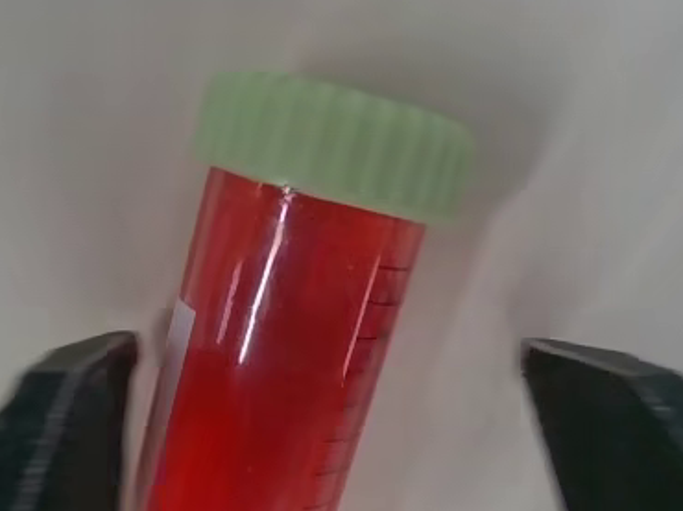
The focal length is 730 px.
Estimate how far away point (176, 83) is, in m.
0.11
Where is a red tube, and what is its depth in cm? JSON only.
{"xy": [294, 286], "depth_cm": 9.1}
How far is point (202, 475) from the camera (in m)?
0.10
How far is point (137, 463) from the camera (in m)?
0.10
